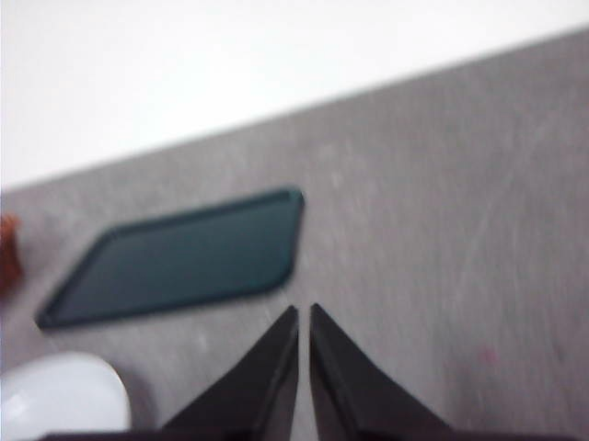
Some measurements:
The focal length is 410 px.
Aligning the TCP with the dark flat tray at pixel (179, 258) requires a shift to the left.
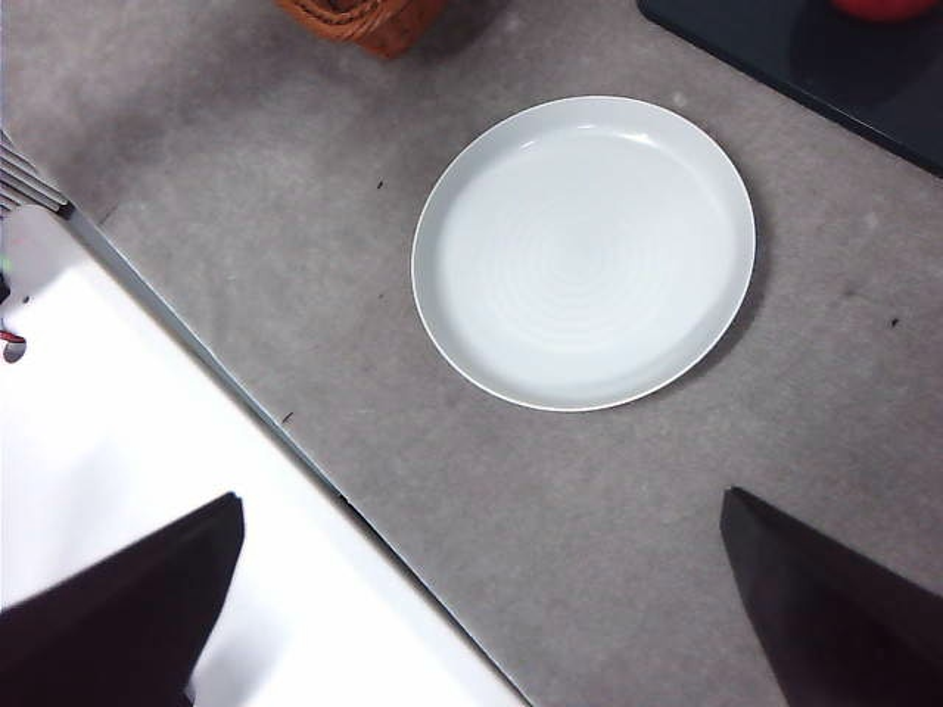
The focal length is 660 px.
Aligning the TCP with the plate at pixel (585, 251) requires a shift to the right.
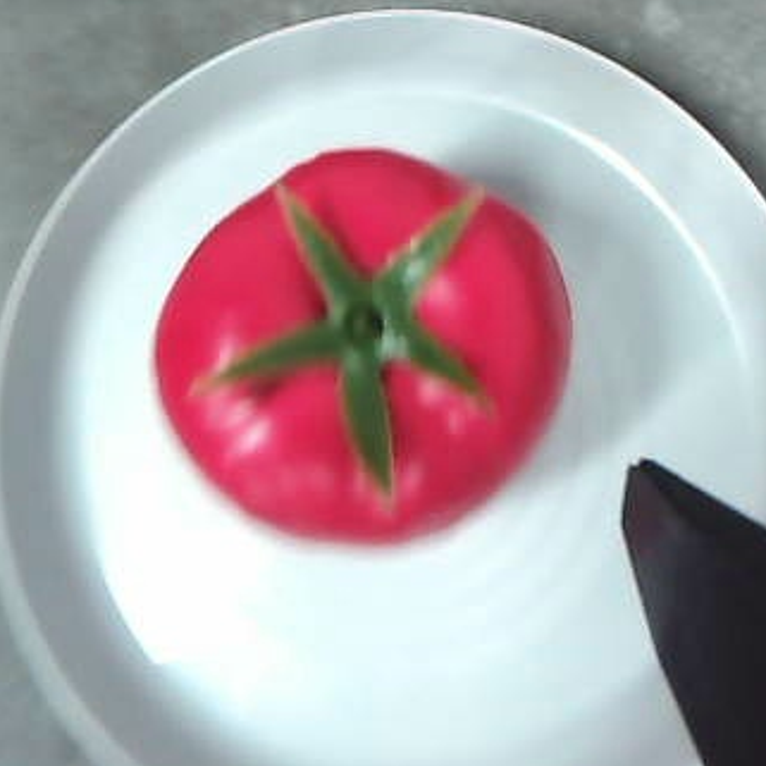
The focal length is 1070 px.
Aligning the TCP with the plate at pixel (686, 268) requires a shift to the right.
